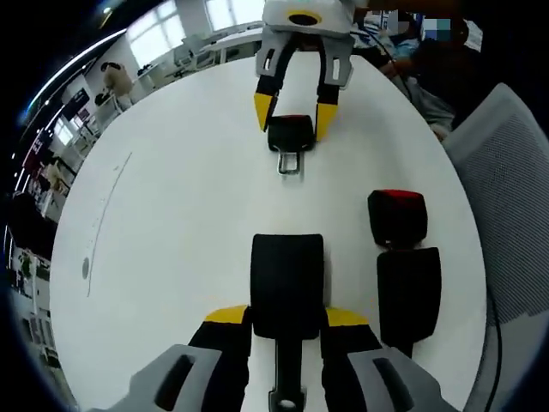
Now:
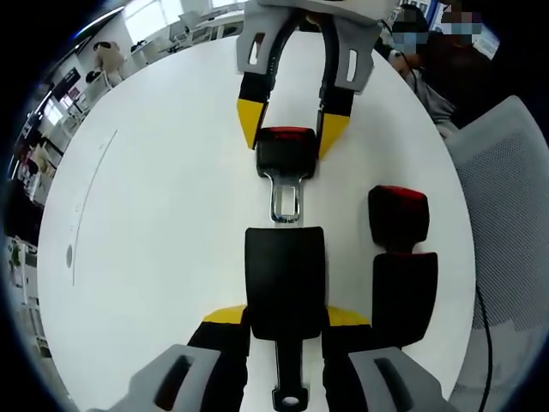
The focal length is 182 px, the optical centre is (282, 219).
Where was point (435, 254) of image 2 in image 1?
[436, 249]
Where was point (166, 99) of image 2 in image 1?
[179, 116]
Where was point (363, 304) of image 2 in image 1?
[367, 305]
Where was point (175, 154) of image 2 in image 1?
[187, 167]
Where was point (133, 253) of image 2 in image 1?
[145, 257]
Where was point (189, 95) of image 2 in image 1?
[199, 113]
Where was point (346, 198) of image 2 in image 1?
[346, 204]
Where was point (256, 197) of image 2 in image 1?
[261, 205]
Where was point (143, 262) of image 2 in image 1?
[154, 265]
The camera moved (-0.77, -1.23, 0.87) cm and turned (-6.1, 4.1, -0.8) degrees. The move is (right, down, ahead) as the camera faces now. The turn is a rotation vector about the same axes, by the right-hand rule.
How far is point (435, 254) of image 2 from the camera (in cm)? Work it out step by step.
Match in image 1: (436, 249)
Lens distortion: too large to triangulate
Depth ≈ 10.3 cm
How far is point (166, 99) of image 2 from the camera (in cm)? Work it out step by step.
Match in image 1: (179, 116)
Lens distortion: too large to triangulate
Depth ≈ 21.0 cm
